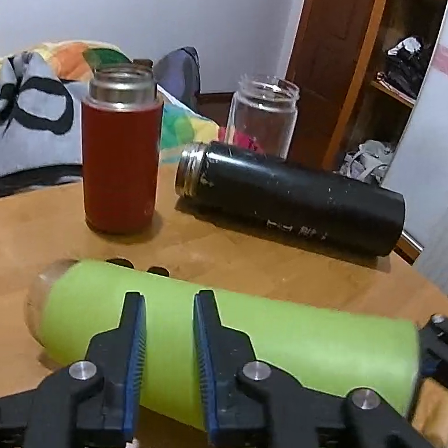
If a person looks straight into the lens, is the lime-green cup on their left side relative to the red flask at pixel (121, 151)?
=> yes
After a quarter turn clockwise of the image, which of the lime-green cup or the red flask at pixel (121, 151) lies closer to the left edge?
=> the lime-green cup
In which direction, left or right, would the red flask at pixel (121, 151) travel across the frame if it were brought toward the middle?
=> right
Calling sorted(objects, key=lambda o: o.y) on pixel coordinates with y pointing down, which is first, the lime-green cup or the red flask at pixel (121, 151)?
=> the red flask
If you pull the black flask at pixel (293, 197) toward the centre of the photo, on which side of it are you, right or left?
=> left
